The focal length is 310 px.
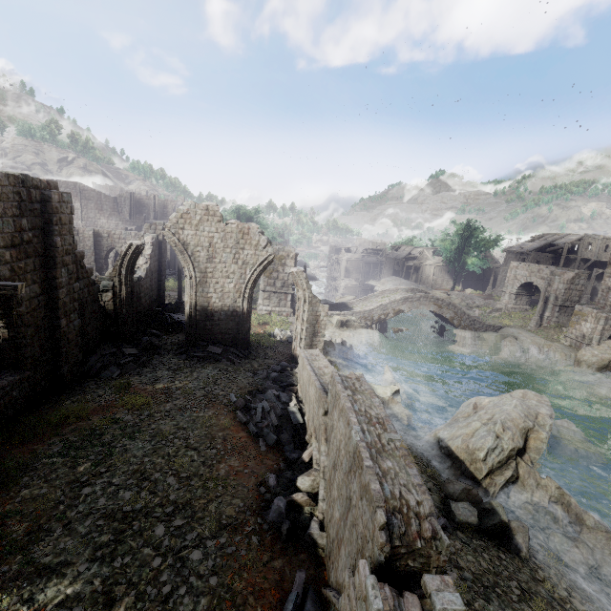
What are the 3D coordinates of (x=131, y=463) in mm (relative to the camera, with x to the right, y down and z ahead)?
(-4485, 4067, 7863)

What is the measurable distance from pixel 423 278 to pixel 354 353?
161ft

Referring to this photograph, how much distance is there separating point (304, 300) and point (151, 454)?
1045 cm

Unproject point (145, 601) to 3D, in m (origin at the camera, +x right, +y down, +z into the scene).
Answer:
(-2.56, 4.74, 4.89)

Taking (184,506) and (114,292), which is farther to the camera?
(114,292)

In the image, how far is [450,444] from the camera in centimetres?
1177

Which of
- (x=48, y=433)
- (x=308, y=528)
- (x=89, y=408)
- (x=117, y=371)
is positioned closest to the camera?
(x=308, y=528)

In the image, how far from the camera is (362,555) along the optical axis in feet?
13.4

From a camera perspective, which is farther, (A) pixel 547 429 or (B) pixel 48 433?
(A) pixel 547 429

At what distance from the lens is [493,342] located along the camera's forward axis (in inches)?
1225

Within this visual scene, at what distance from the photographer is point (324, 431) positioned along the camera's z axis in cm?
729

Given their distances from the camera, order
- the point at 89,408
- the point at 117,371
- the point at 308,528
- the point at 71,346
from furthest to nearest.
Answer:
the point at 117,371 > the point at 71,346 > the point at 89,408 > the point at 308,528

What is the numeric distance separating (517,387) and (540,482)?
14740mm

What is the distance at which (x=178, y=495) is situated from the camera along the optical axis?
6977mm

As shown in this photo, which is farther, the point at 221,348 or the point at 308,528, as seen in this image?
the point at 221,348

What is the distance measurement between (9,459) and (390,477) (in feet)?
30.7

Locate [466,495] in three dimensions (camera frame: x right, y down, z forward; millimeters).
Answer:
(4924, 5830, 9352)

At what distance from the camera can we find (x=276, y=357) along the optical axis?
17672 millimetres

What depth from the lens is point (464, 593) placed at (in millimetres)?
5824

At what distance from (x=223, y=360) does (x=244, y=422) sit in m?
5.76

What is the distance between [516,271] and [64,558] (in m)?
45.4

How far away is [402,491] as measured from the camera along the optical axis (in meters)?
4.22

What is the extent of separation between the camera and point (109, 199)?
5022 cm
